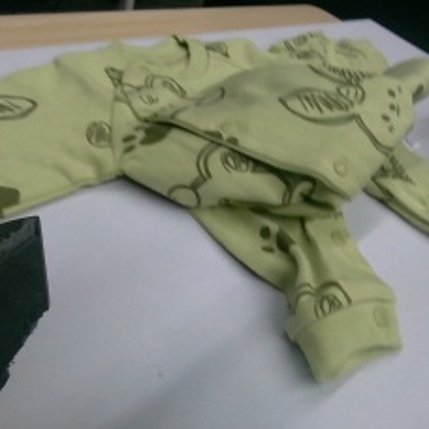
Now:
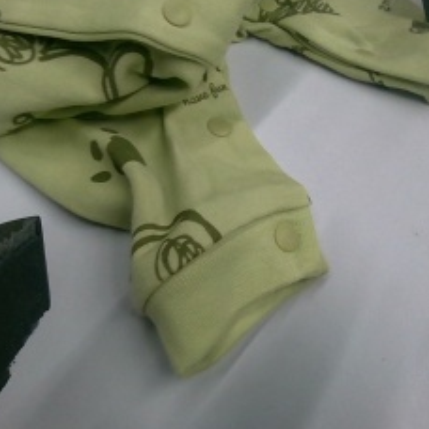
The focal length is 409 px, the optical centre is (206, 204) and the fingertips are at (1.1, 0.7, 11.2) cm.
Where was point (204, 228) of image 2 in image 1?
[343, 294]
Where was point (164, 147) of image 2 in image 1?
[308, 241]
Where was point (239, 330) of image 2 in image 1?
[349, 365]
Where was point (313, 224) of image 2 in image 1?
[396, 314]
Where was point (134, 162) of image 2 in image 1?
[297, 246]
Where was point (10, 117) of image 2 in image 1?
[219, 199]
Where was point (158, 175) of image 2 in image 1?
[306, 258]
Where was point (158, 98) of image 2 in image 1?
[309, 211]
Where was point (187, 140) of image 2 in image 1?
[322, 241]
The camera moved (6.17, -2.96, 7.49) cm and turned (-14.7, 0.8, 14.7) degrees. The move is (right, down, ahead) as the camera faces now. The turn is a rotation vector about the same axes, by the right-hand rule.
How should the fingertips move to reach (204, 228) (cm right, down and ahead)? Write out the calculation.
Same point in image 1: (343, 294)
Lens distortion: small
With the camera's turn undone = (343, 294) rotated by (14.7, -0.8, -14.7) degrees = (340, 152)
Disparity in x = 340 - 204 = 136 px
Pixels from centre = 340 - 206 = 134 px
Depth = (focal length * move right - pixels from centre * move ahead) / disparity = (409 * 6.17 - 134 * 7.49) / 136 = (2523.53 - 1003.66) / 136 = 1519.87 / 136 = 11.2 cm
Right of the camera = (x - centre x) * depth / focal length = (204 - 206) * 11.2 / 409 = -0.1 cm
Down from the camera = (y - centre y) * depth / focal length = (228 - 204) * 11.2 / 409 = 0.7 cm
Offset = (right, down, depth) - fingertips = (-0.1, 0.7, 11.2) - (1.1, 0.7, 11.2) = (-1.2, 0.0, 0.0) cm
Between the fingers? yes
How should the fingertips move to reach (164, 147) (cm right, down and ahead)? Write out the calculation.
Same point in image 1: (308, 241)
Lens distortion: small
With the camera's turn undone = (308, 241) rotated by (14.7, -0.8, -14.7) degrees = (296, 110)
Disparity in x = 296 - 164 = 132 px
Pixels from centre = 296 - 206 = 90 px
Depth = (focal length * move right - pixels from centre * move ahead) / disparity = (409 * 6.17 - 90 * 7.49) / 132 = (2523.53 - 674.1) / 132 = 1849.43 / 132 = 14.0 cm
Right of the camera = (x - centre x) * depth / focal length = (164 - 206) * 14.0 / 409 = -1.4 cm
Down from the camera = (y - centre y) * depth / focal length = (147 - 204) * 14.0 / 409 = -2.0 cm
Offset = (right, down, depth) - fingertips = (-1.4, -2.0, 14.0) - (1.1, 0.7, 11.2) = (-2.5, -2.7, 2.8) cm
Between the fingers? no
